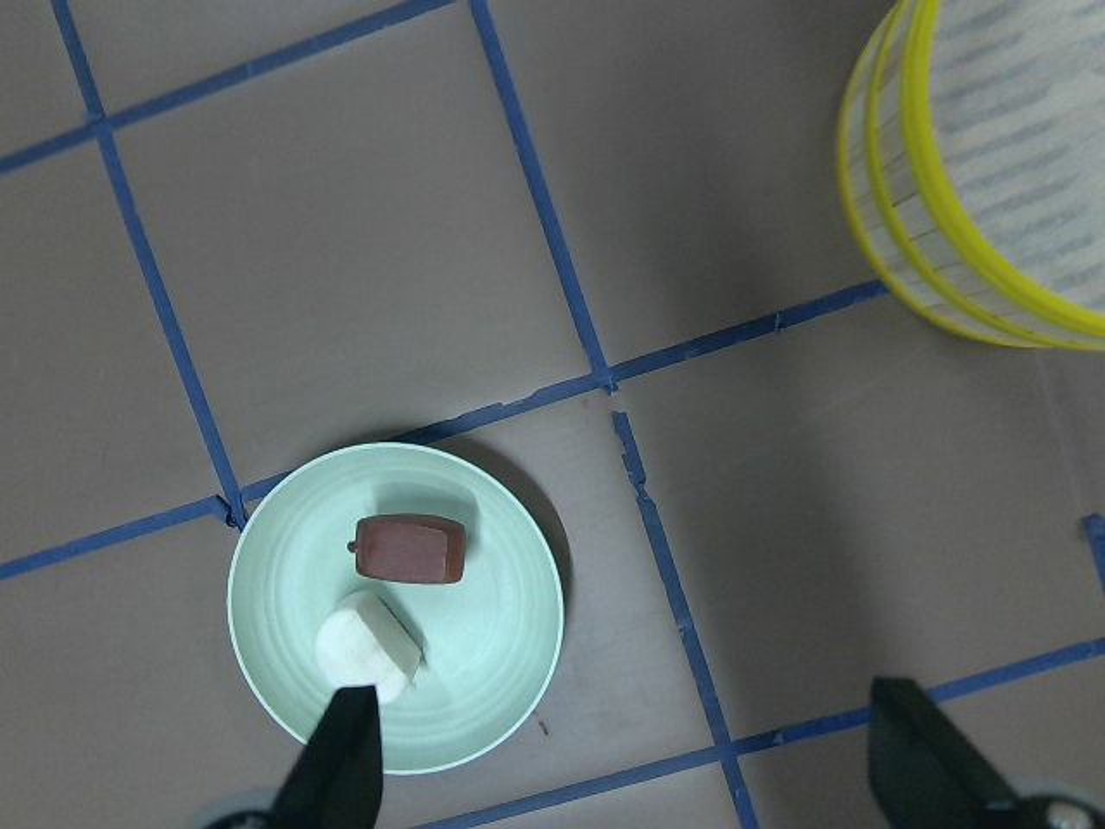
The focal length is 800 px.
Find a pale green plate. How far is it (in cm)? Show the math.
Position in the image: (489, 629)
Endpoints: (236, 547), (554, 663)
Size in the image = √((554 − 236)² + (663 − 547)²) = 338 px
True size ≈ 19.6 cm
Depth = focal length × true size ÷ size in the image = 800 × 19.6 ÷ 338 = 46.4 cm
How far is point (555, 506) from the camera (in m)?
0.479
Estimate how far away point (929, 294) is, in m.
0.410
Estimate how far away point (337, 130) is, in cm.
47.0
